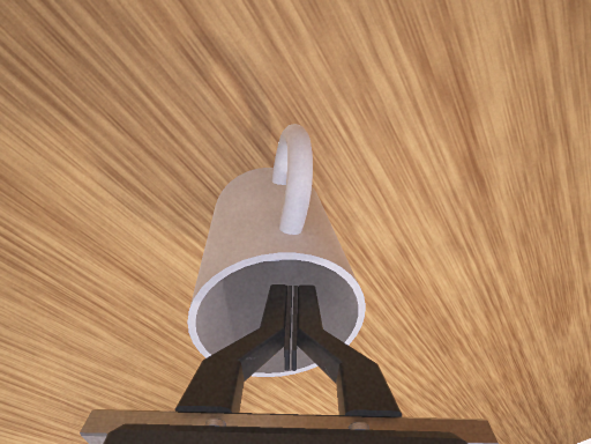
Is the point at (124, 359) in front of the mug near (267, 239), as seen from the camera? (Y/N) N.
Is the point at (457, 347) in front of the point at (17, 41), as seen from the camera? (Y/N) N.
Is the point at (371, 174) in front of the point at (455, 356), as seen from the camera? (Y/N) Y.
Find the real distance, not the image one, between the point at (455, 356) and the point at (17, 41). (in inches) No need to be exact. Approx. 17 inches.
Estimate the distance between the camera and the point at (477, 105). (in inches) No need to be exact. Approx. 7 inches.
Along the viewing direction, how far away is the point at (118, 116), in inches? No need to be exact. Approx. 6 inches.
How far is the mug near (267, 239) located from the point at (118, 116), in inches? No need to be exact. Approx. 5 inches.
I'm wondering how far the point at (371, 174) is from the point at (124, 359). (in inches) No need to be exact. Approx. 10 inches.
